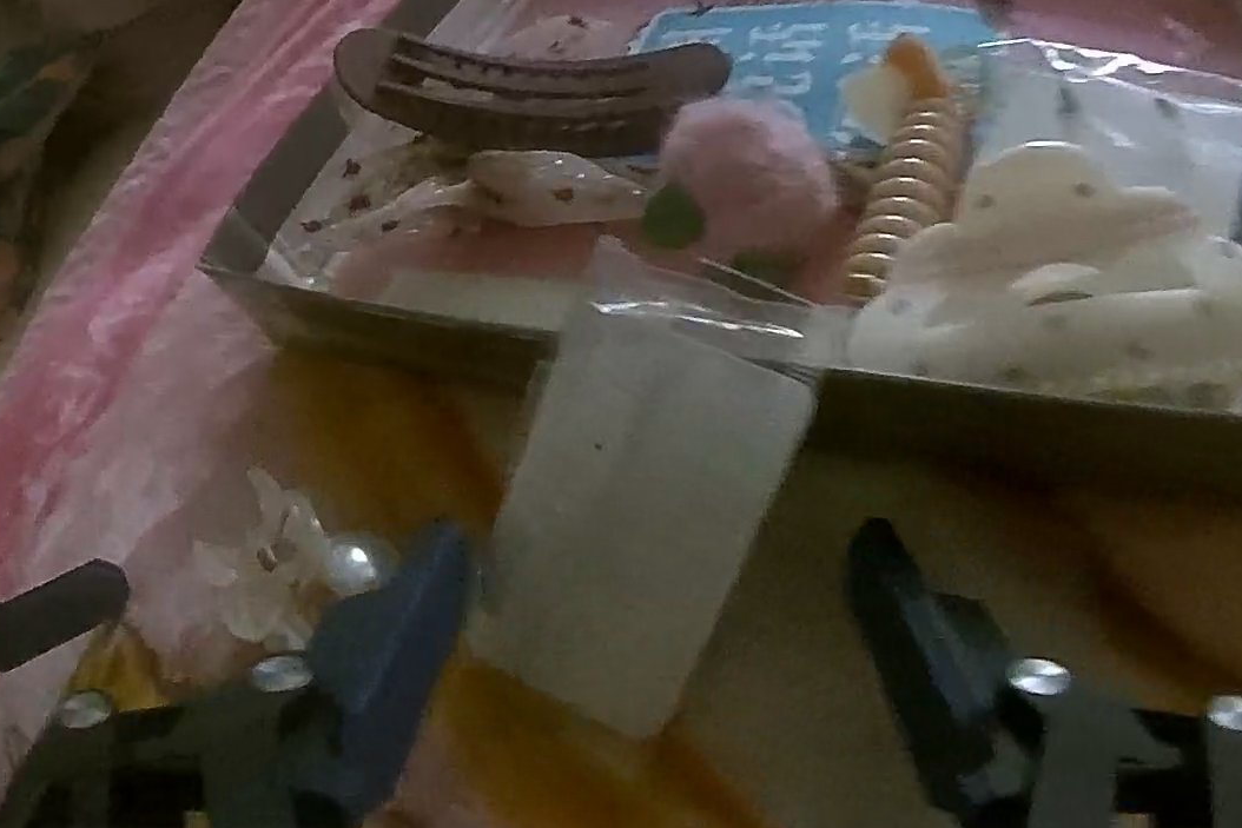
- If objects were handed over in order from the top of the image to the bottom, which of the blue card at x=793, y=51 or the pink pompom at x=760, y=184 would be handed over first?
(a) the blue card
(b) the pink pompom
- (a) the blue card
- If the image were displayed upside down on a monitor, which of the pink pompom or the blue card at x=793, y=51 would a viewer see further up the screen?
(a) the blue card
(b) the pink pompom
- (b) the pink pompom
